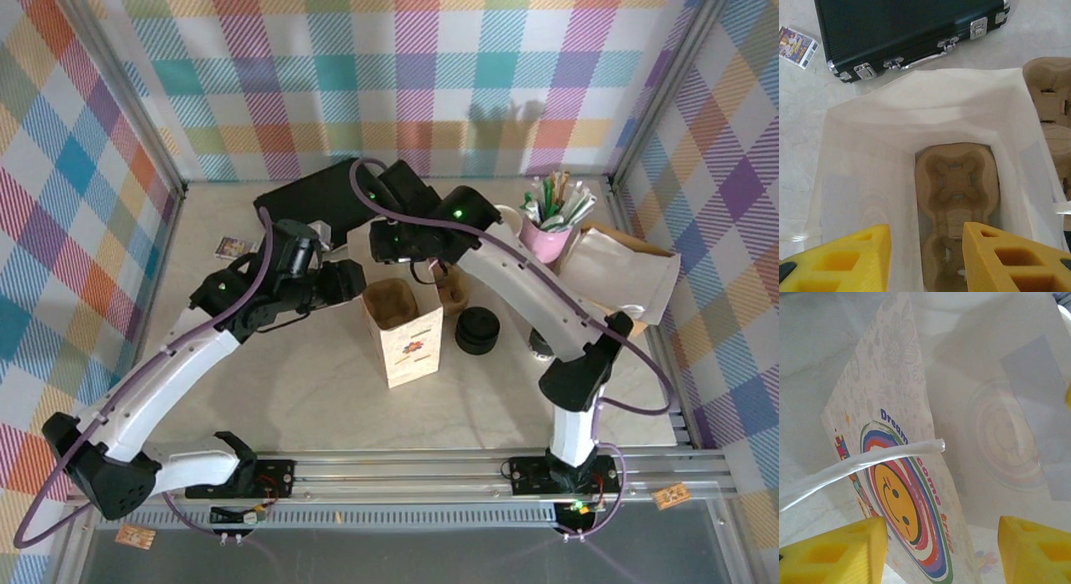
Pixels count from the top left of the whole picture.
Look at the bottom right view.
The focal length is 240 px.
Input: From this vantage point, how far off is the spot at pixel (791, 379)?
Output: 315 mm.
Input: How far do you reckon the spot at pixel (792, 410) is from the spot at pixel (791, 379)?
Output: 40 mm.
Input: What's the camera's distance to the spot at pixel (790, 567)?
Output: 61 mm.
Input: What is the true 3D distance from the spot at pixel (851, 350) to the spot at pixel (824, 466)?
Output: 173 mm.
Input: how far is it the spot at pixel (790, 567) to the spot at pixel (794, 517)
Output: 270 mm.
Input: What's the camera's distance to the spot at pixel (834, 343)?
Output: 347 mm.
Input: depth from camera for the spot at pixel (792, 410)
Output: 310 mm.
